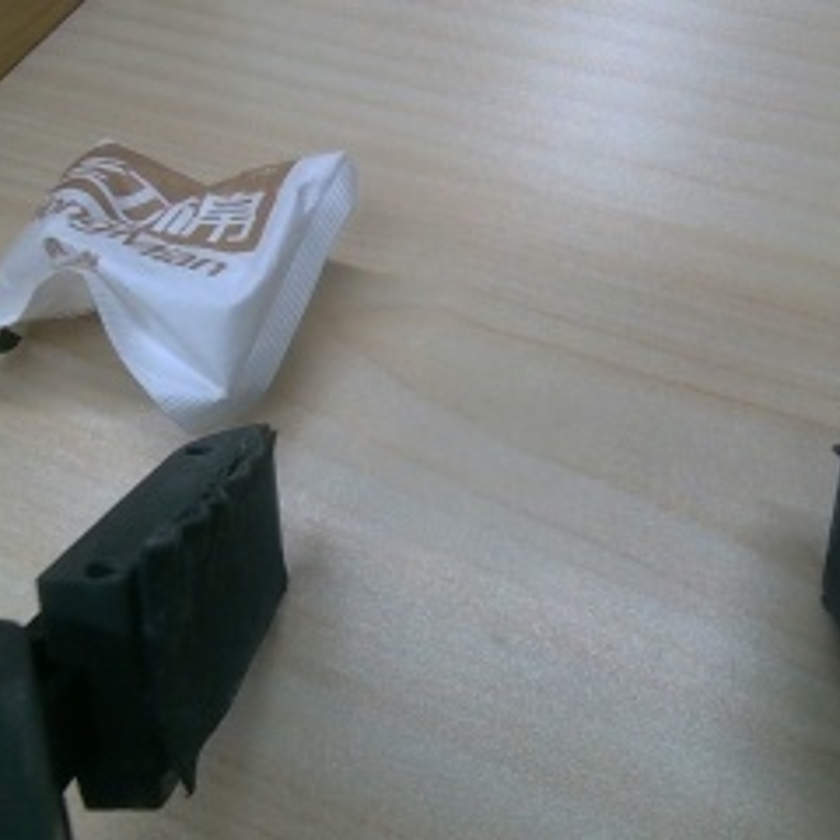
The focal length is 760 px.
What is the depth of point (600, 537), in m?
0.108
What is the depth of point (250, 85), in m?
0.156
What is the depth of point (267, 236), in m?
0.109
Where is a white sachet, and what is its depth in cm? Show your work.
Position in the image: (190, 257)
Endpoints: (32, 224), (305, 303)
Size in the image = √((305 - 32)² + (303 - 224)²) = 284 px
Real size ≈ 4.0 cm
Distance from the camera = focal length × real size / size in the image = 760 × 4.0 / 284 = 10.7 cm
